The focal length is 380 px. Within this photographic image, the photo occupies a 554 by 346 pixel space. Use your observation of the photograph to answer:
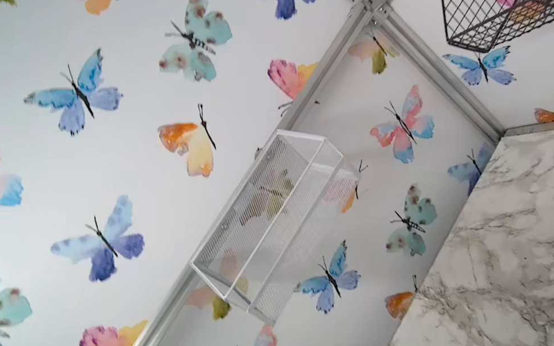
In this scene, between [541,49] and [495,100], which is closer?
[541,49]

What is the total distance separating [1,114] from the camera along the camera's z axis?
634 mm

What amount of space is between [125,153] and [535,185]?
0.707 metres

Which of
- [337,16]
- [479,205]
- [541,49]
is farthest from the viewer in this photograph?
[337,16]

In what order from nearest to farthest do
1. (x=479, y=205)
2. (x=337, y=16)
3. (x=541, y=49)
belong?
(x=541, y=49)
(x=479, y=205)
(x=337, y=16)

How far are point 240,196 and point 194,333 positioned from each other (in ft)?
0.829

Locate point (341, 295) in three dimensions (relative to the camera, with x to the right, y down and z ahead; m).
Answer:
(0.135, 0.237, 0.760)

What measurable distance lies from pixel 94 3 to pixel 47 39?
92 millimetres

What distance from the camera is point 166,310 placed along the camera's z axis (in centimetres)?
63.6

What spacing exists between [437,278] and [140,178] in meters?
0.571

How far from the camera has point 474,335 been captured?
0.553m

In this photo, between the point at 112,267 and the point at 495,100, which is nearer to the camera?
the point at 112,267

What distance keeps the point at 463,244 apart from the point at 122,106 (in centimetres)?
65.6

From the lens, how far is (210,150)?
0.709 m

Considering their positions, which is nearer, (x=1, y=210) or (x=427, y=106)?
(x=1, y=210)

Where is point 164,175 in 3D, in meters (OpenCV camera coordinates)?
(-0.197, 0.006, 0.689)

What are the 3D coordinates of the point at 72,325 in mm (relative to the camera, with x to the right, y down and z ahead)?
(-336, 237, 638)

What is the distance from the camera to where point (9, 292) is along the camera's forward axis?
2.032ft

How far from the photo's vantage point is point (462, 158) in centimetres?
82.5

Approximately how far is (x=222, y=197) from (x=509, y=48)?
562mm

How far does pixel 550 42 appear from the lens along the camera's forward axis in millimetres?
585

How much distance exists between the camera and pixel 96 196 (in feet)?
2.170

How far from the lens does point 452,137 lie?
81.8 cm
